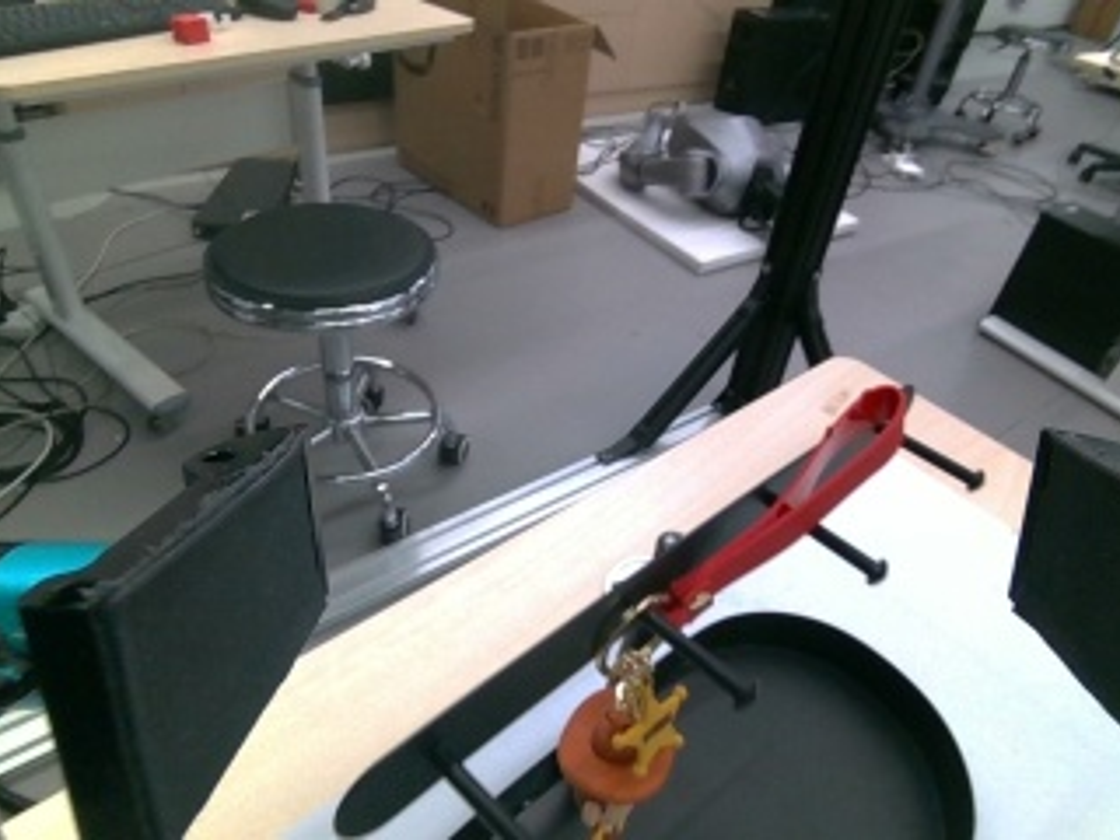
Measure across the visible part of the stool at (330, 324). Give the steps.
Physical size ≈ 46.8 cm
Edges: (311, 206), (357, 482)
Size in pixels = √((357 - 311)² + (482 - 206)²) = 280 px
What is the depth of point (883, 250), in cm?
237.0
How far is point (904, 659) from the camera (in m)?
0.431
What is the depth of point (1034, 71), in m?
4.326
